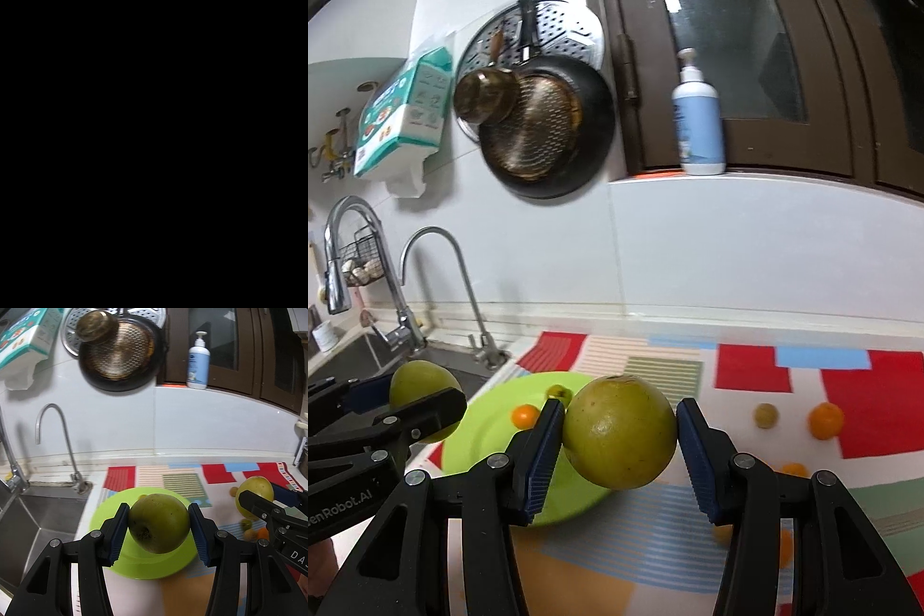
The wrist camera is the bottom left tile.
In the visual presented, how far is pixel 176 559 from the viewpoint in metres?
0.200

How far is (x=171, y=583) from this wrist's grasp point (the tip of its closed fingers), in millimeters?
159

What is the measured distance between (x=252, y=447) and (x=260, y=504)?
464mm

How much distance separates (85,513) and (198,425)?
0.393 metres

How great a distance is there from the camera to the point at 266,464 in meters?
0.461

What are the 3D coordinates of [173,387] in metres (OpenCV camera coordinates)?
(0.053, -0.209, 0.365)

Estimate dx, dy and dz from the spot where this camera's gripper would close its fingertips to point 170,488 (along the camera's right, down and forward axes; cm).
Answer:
(4.1, 2.9, 25.3)

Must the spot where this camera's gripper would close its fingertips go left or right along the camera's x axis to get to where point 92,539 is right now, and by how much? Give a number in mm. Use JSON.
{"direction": "left", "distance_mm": 38}

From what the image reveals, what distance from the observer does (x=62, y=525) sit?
28.6 cm

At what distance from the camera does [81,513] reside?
0.325m

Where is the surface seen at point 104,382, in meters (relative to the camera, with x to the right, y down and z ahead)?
(-0.124, -0.201, 0.310)

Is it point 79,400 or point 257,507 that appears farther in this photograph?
point 79,400

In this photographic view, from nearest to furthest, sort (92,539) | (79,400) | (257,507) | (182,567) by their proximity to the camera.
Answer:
(92,539), (257,507), (182,567), (79,400)

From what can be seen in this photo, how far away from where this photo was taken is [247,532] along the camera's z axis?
0.738 feet

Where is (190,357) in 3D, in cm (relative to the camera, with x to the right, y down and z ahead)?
(10.1, -29.9, 32.7)

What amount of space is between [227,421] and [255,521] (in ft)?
1.015

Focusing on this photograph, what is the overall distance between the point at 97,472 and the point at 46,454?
221 millimetres

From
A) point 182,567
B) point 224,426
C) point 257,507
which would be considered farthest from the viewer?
point 224,426

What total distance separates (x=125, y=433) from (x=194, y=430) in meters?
0.208

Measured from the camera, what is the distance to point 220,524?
0.273 metres

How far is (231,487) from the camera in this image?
1.242ft

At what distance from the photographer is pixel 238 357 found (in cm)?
35.5

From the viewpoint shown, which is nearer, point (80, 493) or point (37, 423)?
point (37, 423)

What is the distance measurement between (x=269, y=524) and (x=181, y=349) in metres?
0.485

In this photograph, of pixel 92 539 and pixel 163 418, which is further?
pixel 163 418

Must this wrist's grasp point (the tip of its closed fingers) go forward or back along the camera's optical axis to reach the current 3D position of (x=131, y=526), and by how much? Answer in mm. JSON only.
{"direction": "back", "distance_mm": 27}

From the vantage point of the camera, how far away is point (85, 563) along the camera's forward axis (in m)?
0.049
